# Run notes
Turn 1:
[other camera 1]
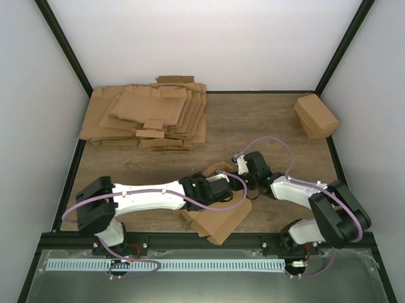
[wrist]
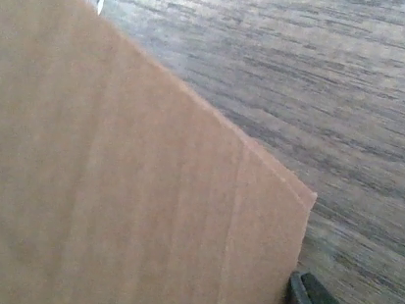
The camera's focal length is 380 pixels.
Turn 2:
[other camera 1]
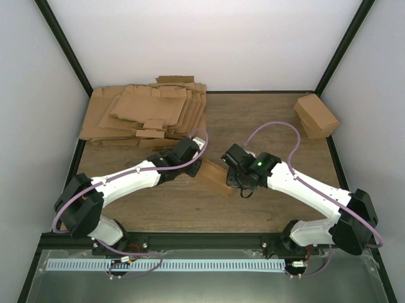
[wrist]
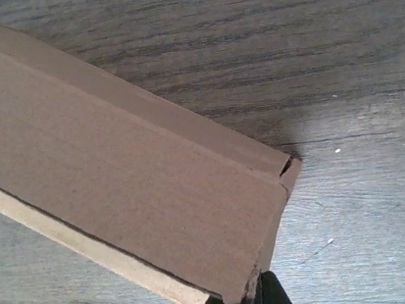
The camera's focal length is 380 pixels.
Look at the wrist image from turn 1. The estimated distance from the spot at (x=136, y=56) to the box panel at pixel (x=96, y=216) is twenty-five millimetres.
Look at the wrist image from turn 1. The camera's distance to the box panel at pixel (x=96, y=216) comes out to fifty-six millimetres.
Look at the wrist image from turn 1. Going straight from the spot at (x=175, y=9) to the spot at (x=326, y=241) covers one hundred twelve millimetres.
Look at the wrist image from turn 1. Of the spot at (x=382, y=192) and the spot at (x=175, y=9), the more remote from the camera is the spot at (x=175, y=9).
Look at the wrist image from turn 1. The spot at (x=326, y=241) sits one hundred fourteen millimetres from the camera.
